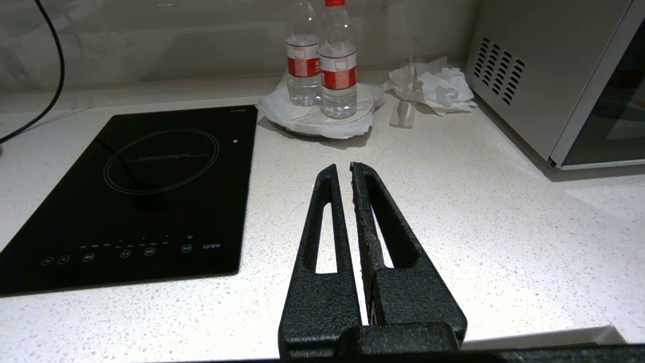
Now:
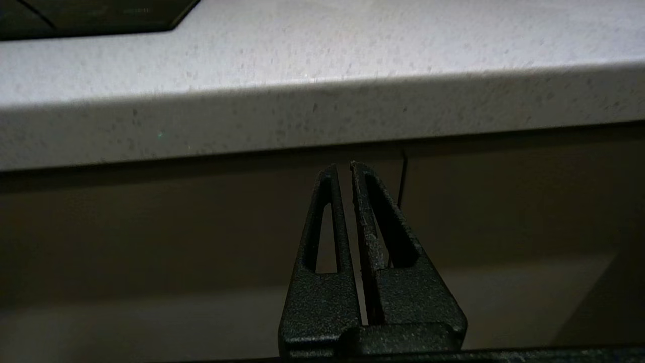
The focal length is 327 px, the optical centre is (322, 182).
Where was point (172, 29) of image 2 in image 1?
[236, 270]
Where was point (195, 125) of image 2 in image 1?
out of view
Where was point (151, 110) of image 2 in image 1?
out of view
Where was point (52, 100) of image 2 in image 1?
out of view
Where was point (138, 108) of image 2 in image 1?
out of view
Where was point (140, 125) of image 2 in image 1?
out of view
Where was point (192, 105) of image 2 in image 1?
out of view
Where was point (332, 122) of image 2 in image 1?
out of view
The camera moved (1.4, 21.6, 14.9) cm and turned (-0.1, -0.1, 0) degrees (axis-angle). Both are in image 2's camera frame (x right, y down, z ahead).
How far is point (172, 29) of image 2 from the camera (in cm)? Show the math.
Same point in image 1: (236, 270)
Lens distortion: small
Without the rotation = (236, 270) rotated by (0.1, 0.1, 0) degrees = (237, 269)
Disparity in y = 269 − 29 = 240 px
Pixels from centre = 269 − 182 = 87 px
Depth = (focal length × move down − pixels from centre × move ahead) / disparity = (327 × 21.6 − 87 × 14.9) / 240 = (7063.2 − 1296.3) / 240 = 5766.9 / 240 = 24.0 cm
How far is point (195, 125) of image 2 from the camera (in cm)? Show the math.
Same point in image 1: out of view, so can't triangulate
Depth by eye ≈ 16.8 cm
